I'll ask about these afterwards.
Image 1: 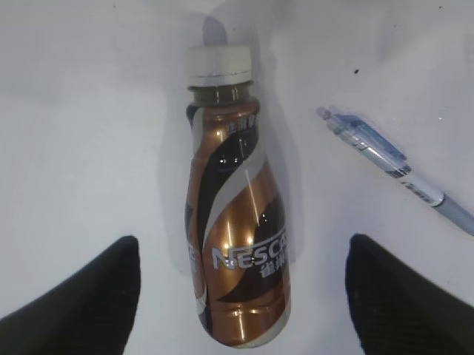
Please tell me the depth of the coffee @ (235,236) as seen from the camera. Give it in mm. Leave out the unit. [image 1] 181
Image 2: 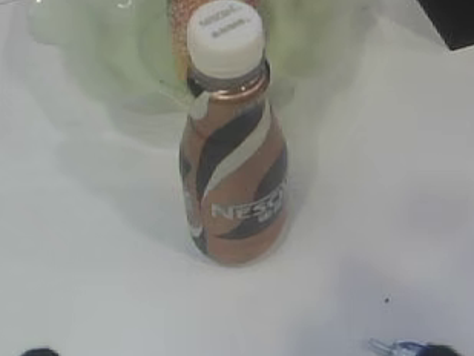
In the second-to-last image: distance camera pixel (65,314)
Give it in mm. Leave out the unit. 75
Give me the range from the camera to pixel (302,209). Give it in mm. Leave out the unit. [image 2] 458
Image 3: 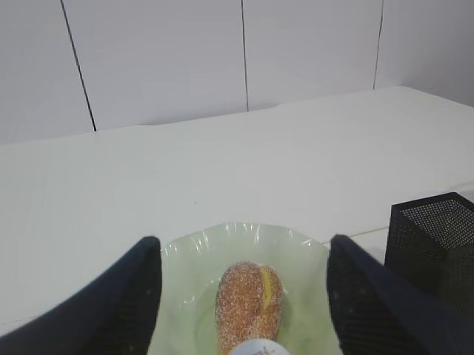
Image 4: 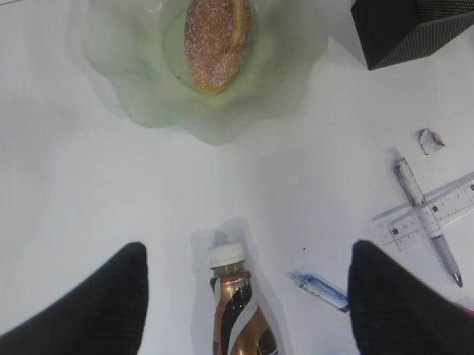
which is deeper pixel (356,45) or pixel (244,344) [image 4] pixel (356,45)
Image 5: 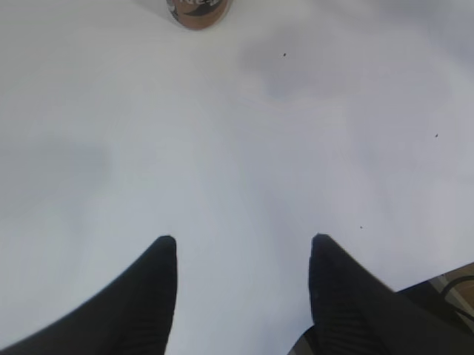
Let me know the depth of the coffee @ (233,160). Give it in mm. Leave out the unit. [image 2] 358
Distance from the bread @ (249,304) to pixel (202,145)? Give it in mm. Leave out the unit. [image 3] 529
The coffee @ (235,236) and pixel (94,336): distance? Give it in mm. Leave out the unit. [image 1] 100
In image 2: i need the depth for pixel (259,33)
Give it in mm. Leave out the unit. 314
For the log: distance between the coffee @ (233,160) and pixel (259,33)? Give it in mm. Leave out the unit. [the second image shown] 68
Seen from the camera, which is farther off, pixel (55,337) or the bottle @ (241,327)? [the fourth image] bottle @ (241,327)
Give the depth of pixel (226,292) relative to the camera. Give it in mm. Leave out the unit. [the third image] 324
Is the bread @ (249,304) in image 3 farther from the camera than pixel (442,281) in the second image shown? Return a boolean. false
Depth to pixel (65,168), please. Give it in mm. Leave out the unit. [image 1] 221
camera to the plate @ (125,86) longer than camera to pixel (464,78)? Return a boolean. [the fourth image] false
